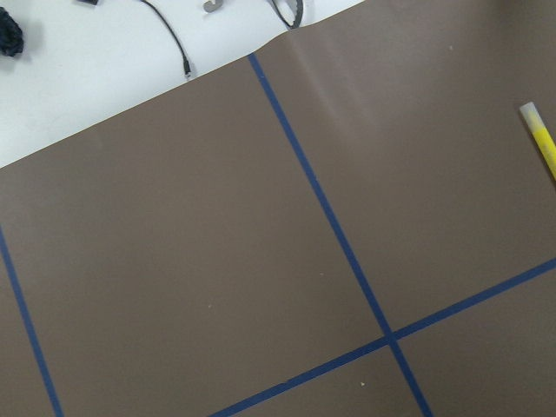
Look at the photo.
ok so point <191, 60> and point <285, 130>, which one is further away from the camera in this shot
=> point <191, 60>
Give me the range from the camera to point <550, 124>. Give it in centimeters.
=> 49.9
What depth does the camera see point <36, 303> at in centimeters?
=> 51.3
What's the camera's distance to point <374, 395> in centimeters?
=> 46.7
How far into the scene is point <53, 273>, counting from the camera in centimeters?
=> 51.7
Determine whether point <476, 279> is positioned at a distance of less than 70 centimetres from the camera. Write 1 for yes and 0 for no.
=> 1
